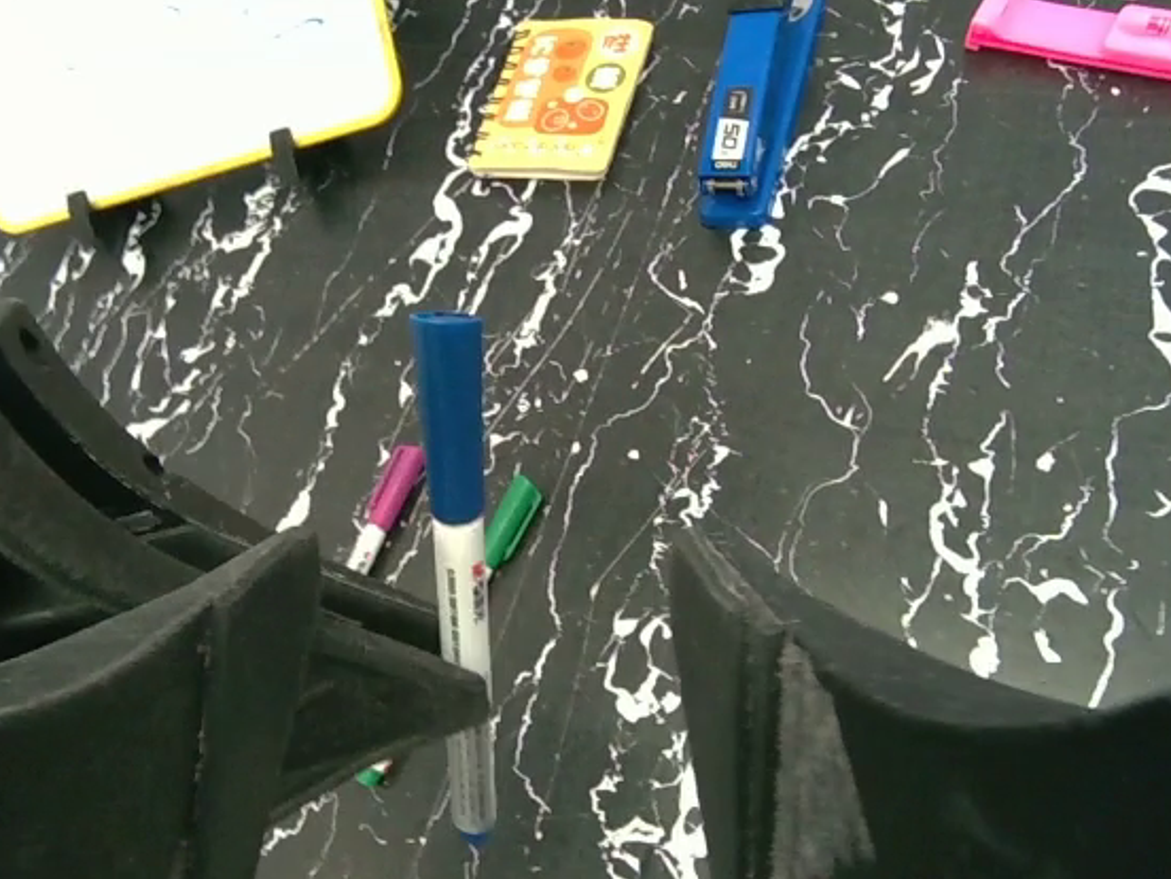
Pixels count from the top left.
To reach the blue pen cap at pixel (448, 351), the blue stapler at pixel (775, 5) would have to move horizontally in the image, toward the left.
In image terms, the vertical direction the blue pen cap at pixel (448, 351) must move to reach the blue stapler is up.
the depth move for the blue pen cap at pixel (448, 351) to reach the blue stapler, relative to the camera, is farther
